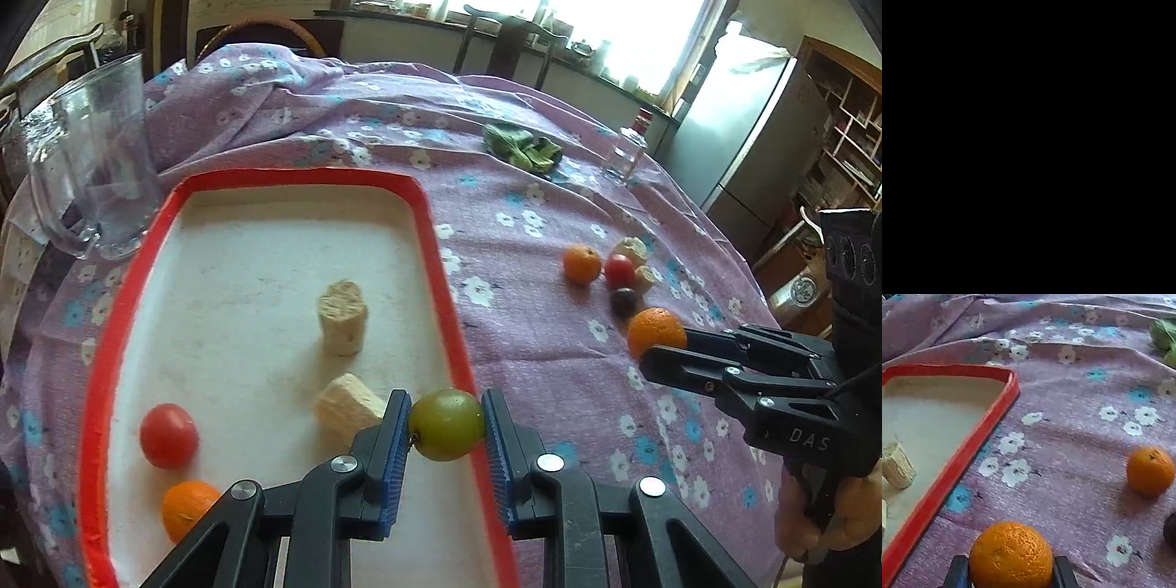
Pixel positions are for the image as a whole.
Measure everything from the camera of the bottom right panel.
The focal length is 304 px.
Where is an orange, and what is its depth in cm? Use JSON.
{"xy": [1011, 570], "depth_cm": 10.7}
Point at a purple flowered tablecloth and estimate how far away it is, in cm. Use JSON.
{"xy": [1099, 393], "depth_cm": 28.6}
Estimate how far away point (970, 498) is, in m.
0.241
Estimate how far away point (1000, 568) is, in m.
0.107
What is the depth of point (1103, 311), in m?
0.379
